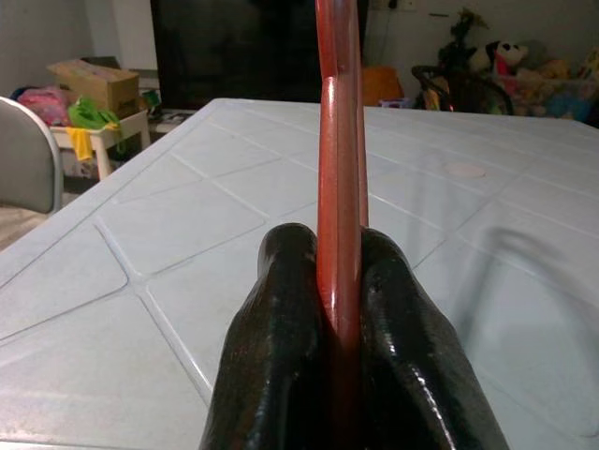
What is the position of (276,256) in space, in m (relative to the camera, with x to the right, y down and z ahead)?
(-0.005, 0.007, 0.075)

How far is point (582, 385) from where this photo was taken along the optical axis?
0.571 feet

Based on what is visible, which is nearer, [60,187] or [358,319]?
[358,319]

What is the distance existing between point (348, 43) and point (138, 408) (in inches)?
5.81

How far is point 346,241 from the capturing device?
7.1 centimetres

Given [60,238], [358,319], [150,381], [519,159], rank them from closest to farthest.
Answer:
[358,319], [150,381], [60,238], [519,159]

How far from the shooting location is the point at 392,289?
65 mm

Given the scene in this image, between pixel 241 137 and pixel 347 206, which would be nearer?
pixel 347 206

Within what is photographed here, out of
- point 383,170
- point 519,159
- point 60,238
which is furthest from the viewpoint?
point 519,159

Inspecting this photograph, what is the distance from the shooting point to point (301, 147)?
0.488m

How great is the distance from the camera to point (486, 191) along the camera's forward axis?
39.3 cm

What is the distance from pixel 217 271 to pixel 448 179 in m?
0.291

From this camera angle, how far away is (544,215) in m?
0.348

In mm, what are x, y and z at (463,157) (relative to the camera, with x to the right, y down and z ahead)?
(213, -86, 502)

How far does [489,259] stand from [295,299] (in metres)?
0.245

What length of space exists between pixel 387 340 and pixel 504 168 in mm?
481

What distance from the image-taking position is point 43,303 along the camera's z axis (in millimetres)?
194

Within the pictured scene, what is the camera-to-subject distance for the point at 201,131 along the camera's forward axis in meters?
0.528

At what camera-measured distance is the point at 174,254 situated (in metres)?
0.246

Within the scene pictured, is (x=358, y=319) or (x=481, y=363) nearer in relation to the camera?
(x=358, y=319)

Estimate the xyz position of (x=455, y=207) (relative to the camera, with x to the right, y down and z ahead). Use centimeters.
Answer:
(13.9, -1.3, 34.8)

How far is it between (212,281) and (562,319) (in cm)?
20.2

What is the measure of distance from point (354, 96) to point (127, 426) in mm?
140
